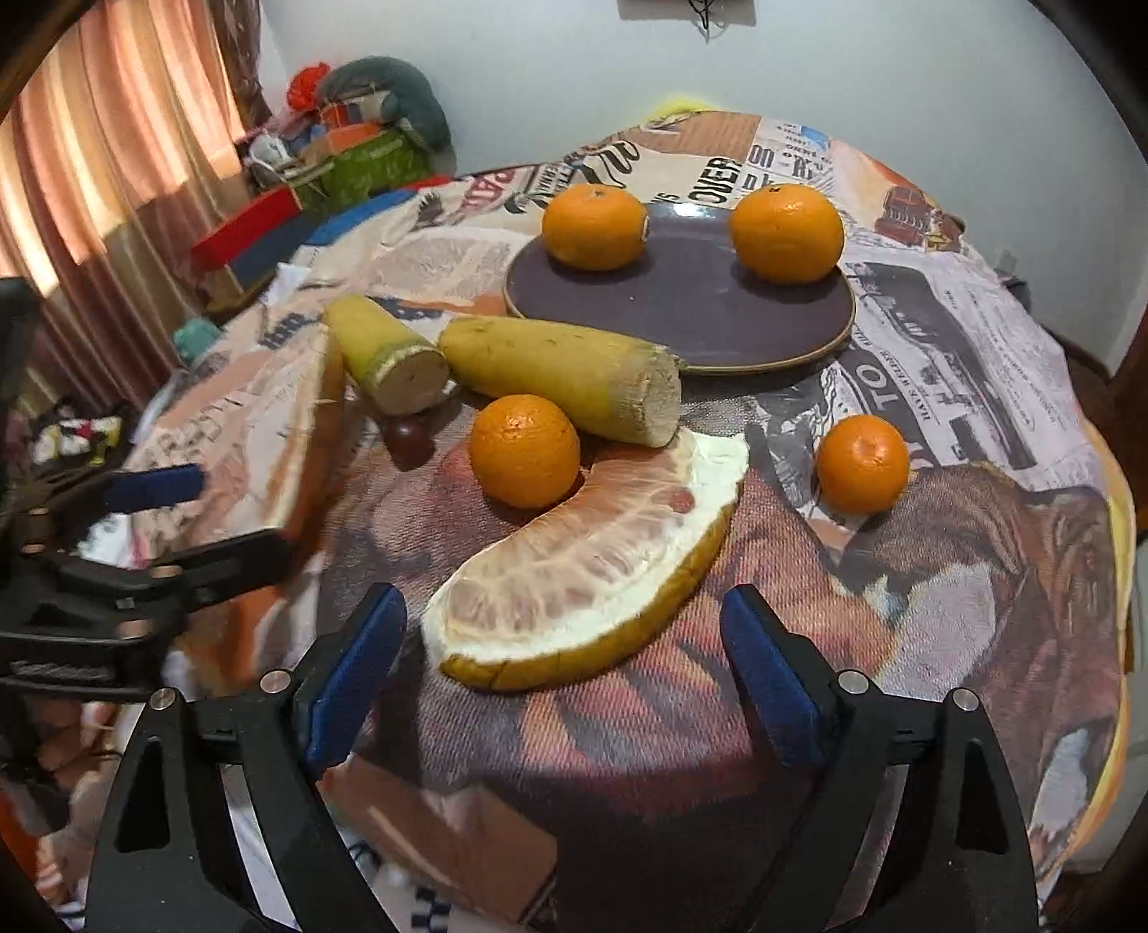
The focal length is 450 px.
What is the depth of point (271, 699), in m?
0.061
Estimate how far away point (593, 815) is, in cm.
8.3
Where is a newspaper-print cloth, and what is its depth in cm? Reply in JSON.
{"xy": [619, 802], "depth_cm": 8.5}
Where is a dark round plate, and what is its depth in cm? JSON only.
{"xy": [687, 296], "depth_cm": 21.9}
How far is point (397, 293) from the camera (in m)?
0.256
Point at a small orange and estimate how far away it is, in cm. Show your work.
Pixel: (524, 442)
Endpoints: (524, 395), (524, 508)
Span in the image = 508 − 395 = 113 px
Actual span ≈ 3.5 cm
Depth = focal length × actual span ÷ span in the image = 450 × 3.5 ÷ 113 = 13.9 cm
